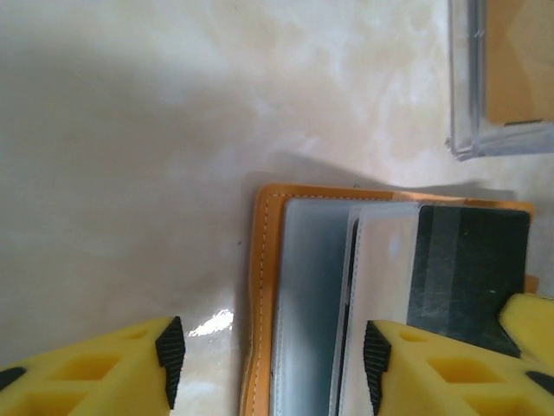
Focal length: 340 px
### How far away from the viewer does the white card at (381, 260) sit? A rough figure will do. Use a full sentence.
Relative to the camera, the white card at (381, 260) sits at a depth of 12 centimeters.

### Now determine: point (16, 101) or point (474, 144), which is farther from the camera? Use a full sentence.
Of point (16, 101) and point (474, 144), the one sitting further away is point (474, 144).

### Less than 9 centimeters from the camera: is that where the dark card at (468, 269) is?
No

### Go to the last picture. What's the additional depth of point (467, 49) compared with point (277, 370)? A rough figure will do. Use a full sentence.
The depth offset of point (467, 49) relative to point (277, 370) is 4 centimeters.

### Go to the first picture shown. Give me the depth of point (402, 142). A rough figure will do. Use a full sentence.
Point (402, 142) sits 14 centimeters from the camera.

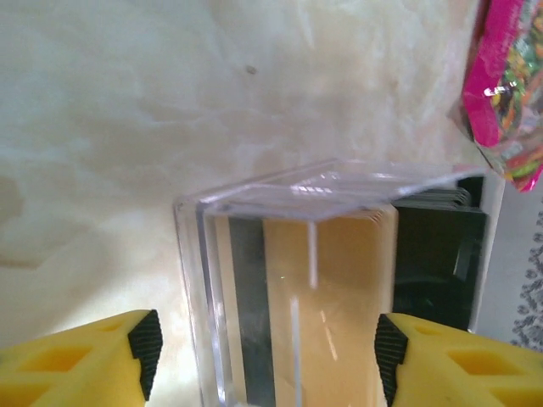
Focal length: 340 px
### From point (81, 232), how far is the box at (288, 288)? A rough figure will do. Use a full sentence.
Measured in 3D, the distance from point (81, 232) to the box at (288, 288) is 7 centimeters.

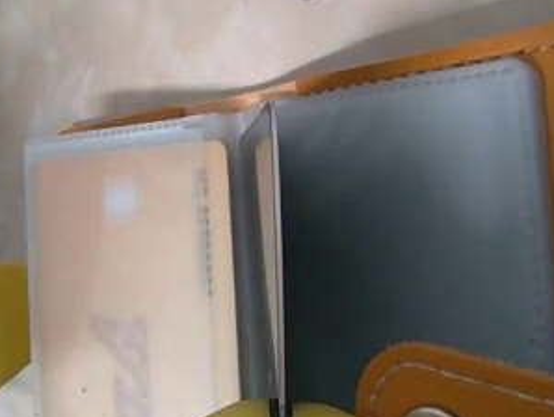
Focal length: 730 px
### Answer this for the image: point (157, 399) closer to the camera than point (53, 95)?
Yes

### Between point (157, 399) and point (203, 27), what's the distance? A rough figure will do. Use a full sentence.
The segment joining point (157, 399) and point (203, 27) has a length of 8 centimeters.

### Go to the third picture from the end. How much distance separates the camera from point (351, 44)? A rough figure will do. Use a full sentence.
The z-distance from the camera to point (351, 44) is 12 centimeters.

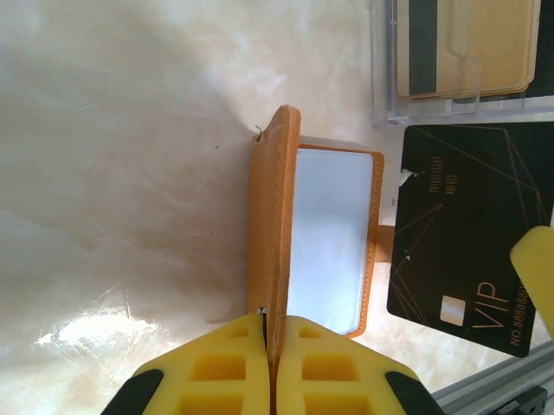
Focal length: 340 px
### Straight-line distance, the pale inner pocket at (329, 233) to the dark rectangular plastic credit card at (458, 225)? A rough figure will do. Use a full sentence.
Going straight from the pale inner pocket at (329, 233) to the dark rectangular plastic credit card at (458, 225) covers 6 centimeters.

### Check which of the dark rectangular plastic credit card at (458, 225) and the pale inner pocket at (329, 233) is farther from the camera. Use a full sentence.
Measured from the camera, the farther of the dark rectangular plastic credit card at (458, 225) and the pale inner pocket at (329, 233) is the pale inner pocket.

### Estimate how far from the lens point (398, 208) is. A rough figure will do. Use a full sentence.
Along the camera's viewing axis, point (398, 208) is 15 centimeters out.

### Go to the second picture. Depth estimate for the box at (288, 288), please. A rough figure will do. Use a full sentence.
The camera is separated from the box at (288, 288) by 12 centimeters.

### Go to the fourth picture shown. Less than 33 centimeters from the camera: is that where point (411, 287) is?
Yes

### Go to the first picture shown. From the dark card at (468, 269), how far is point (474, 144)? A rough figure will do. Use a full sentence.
Measured in 3D, the distance from the dark card at (468, 269) to point (474, 144) is 6 centimeters.

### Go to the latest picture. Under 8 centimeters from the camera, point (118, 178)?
No

